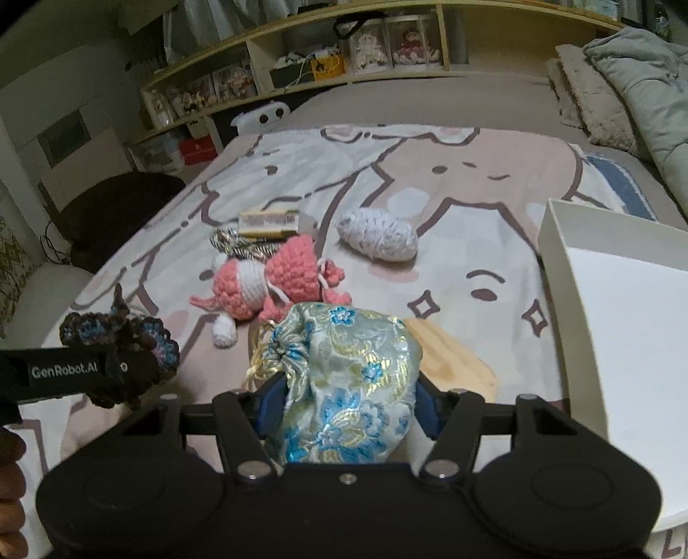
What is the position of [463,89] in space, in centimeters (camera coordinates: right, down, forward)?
(32.2, -59.6, 73.0)

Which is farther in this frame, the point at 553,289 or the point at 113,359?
the point at 553,289

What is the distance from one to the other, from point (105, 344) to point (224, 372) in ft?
0.397

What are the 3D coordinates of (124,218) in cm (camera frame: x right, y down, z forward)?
(-79.9, -27.8, 89.4)

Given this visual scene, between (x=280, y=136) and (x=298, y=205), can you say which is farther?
(x=280, y=136)

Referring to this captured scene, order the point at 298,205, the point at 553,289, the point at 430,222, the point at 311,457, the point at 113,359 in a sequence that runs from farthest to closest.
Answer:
the point at 298,205
the point at 430,222
the point at 553,289
the point at 113,359
the point at 311,457

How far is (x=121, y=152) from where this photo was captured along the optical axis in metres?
1.329

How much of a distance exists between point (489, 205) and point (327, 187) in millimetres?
221

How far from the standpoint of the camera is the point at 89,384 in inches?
5.08

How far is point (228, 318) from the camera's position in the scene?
0.275 meters

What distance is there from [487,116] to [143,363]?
2.494 feet

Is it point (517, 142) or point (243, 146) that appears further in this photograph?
point (243, 146)

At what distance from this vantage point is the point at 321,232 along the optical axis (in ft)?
1.180

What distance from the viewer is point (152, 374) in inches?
6.37

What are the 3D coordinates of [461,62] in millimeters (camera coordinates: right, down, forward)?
(441, -935, 963)

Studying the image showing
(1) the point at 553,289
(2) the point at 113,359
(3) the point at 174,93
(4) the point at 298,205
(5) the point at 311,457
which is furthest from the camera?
(3) the point at 174,93

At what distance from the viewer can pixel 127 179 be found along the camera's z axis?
0.953 meters

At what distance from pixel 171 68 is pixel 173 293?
1.390 meters

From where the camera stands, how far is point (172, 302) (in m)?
0.312

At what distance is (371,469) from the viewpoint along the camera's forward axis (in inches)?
2.19

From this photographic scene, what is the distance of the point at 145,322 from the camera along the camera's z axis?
165 millimetres

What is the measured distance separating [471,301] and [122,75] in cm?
280.2

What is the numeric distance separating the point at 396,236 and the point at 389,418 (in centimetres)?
19.8
